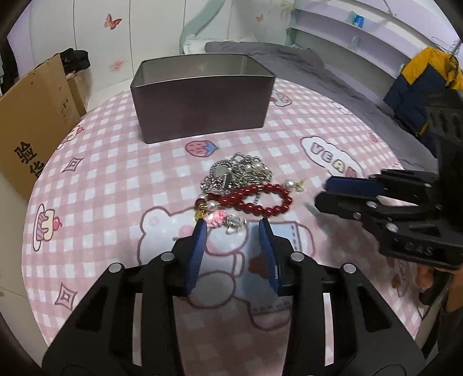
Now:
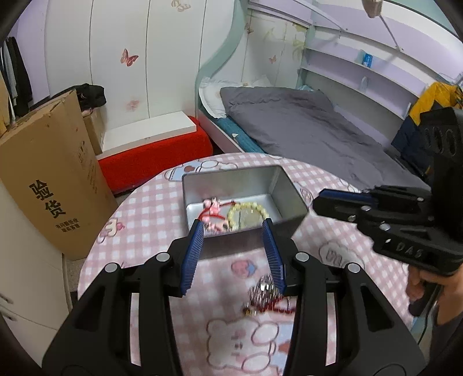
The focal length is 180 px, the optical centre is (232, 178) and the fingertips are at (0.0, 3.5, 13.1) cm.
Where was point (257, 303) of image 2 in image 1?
[218, 193]
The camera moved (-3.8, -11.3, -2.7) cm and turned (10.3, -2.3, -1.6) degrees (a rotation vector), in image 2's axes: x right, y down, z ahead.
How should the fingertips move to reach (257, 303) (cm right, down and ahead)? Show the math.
Match in image 1: (218, 193)
Lens distortion: too large to triangulate
Depth ≈ 17.1 cm
Right of the camera ≈ 2.9 cm
Down from the camera ≈ 14.7 cm
From the fingertips = (right, down, depth) − fingertips = (2.9, 14.7, 17.1) − (0.0, 3.5, 13.1) = (2.9, 11.2, 4.0) cm
Would closing now pinch that exact spot? no
